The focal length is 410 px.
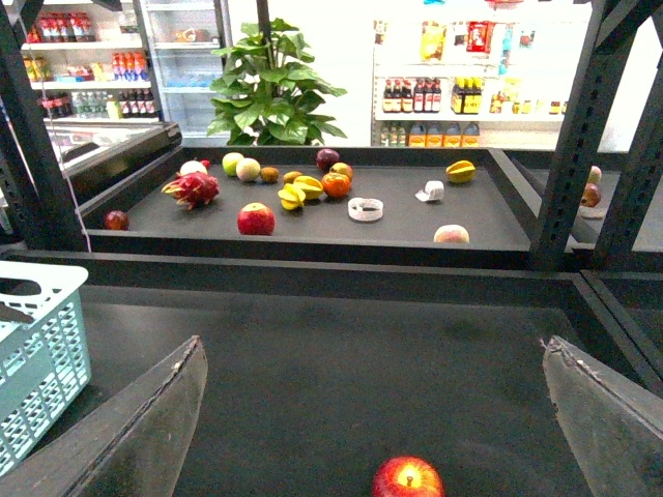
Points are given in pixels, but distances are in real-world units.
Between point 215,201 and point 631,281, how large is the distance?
105.8 cm

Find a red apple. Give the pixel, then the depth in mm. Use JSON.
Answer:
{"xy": [406, 478], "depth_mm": 444}

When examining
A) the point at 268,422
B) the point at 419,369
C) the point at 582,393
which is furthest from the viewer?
the point at 419,369

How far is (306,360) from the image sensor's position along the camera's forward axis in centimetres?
68.4

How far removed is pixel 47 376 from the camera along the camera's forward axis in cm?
53.2

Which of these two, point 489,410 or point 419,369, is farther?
point 419,369

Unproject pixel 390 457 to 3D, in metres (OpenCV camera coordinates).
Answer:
(0.075, 0.264, 0.532)

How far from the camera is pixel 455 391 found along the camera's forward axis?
0.620 meters

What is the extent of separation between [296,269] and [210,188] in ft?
1.847

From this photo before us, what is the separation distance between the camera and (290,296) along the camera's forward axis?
836 mm

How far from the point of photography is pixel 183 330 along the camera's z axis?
2.472 ft

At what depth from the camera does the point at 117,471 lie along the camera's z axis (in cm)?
6.6

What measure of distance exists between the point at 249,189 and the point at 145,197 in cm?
32.6

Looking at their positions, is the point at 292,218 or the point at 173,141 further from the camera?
the point at 173,141

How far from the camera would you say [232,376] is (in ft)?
2.150

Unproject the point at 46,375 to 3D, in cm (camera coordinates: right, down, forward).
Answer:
(-37.1, 15.8, 52.9)

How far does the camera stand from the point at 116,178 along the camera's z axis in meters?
1.291

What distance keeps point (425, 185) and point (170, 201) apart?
0.798 meters
